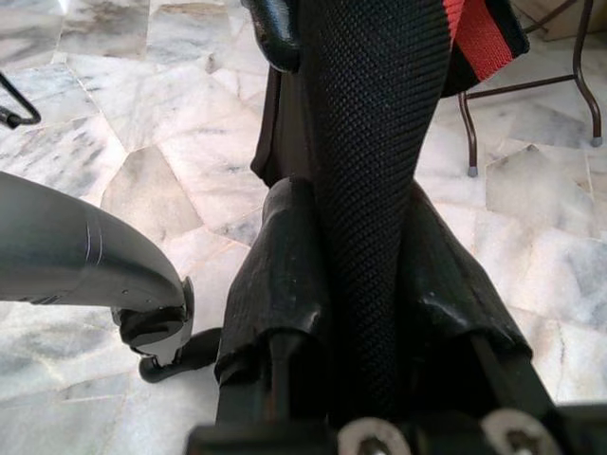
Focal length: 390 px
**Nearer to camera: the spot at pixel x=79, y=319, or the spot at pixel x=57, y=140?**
the spot at pixel x=79, y=319

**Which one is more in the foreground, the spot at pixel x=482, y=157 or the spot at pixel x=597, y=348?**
the spot at pixel x=597, y=348

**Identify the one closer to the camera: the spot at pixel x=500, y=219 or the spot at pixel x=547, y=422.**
the spot at pixel x=547, y=422

